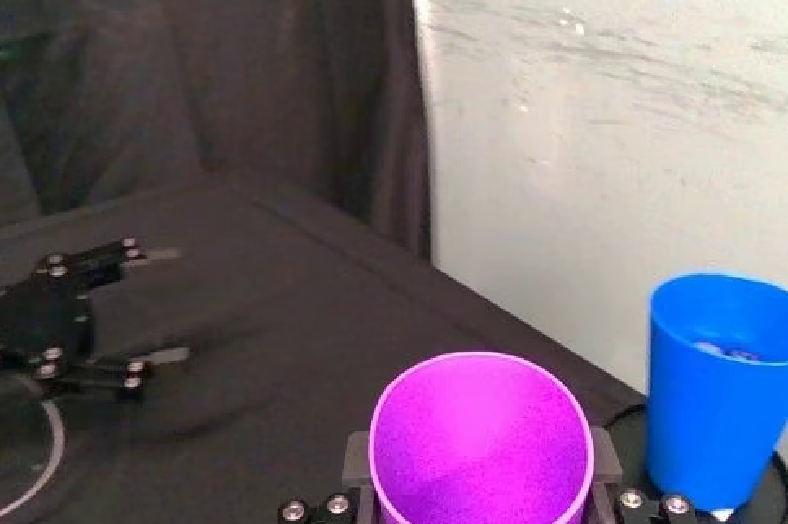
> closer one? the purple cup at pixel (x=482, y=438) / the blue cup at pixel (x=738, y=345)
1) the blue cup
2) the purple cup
2) the purple cup
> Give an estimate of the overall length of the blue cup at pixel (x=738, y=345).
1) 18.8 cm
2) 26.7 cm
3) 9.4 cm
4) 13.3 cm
3) 9.4 cm
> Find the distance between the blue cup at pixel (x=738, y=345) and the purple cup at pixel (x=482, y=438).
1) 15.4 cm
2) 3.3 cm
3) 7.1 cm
1) 15.4 cm
